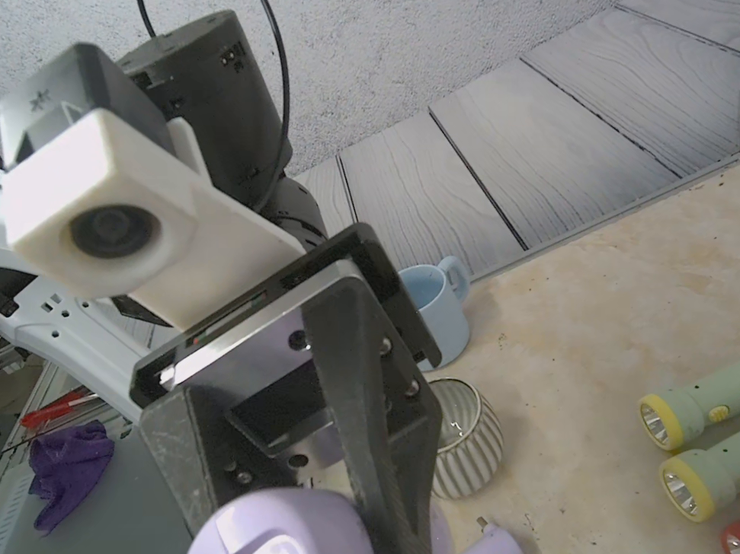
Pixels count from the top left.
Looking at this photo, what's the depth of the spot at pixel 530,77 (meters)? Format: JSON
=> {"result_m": 0.671}
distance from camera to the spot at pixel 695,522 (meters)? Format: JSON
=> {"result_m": 0.387}
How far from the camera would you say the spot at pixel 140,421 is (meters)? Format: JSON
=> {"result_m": 0.154}
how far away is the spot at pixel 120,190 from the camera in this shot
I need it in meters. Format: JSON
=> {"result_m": 0.107}
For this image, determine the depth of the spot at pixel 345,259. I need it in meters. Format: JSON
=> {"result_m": 0.165}
